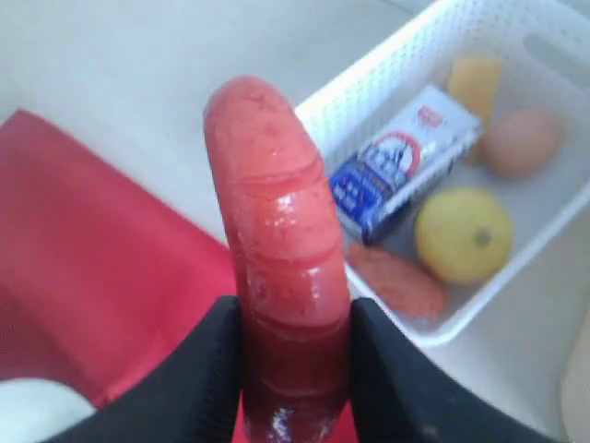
**Question:** Estimate the true distance between the spot at pixel (508, 277) and the spot at pixel (29, 278). A rough figure will do.
**Answer:** approximately 12 in

**Question:** Can you tell how far the spot at pixel (508, 277) is from the camera? A rough figure will do.
**Answer:** approximately 9 in

**Question:** How far does the spot at pixel (29, 278) lie from the point of view of this shot? A rough figure will do.
**Answer:** approximately 13 in

